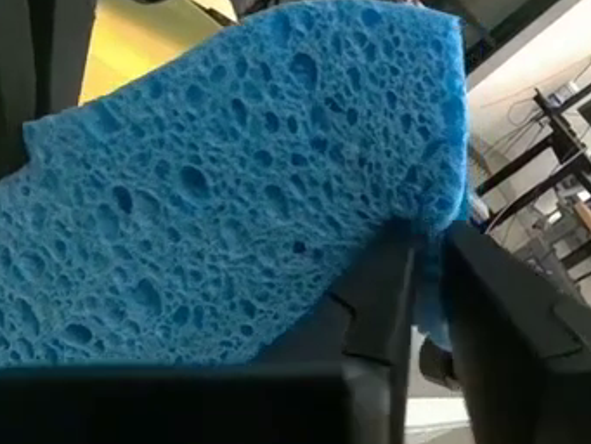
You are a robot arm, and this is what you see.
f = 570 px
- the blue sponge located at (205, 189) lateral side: left
